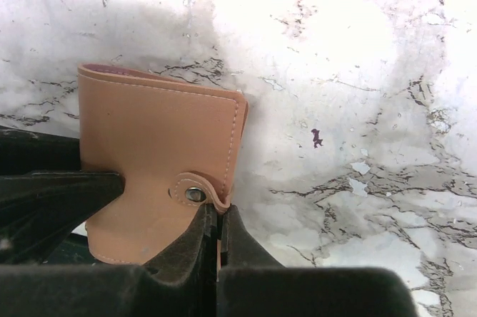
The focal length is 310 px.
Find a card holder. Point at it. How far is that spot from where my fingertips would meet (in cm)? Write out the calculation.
Where the fingertips would meet: pixel (222, 212), depth ~ 14.9 cm
Card holder: pixel (163, 124), depth ~ 13.4 cm
Ahead = object depth - fingertip depth = 13.4 - 14.9 = -1.5 cm
Right of the fingertips ~ -2.5 cm
Down from the fingertips ~ -4.0 cm
Straight-line distance = sqrt(ahead**2 + right**2 + down**2) = sqrt((-1.5)**2 + (-2.5)**2 + (-4.0)**2) = 4.9 cm
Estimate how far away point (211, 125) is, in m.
0.132
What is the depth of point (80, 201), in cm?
13.3
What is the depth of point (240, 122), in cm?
13.0
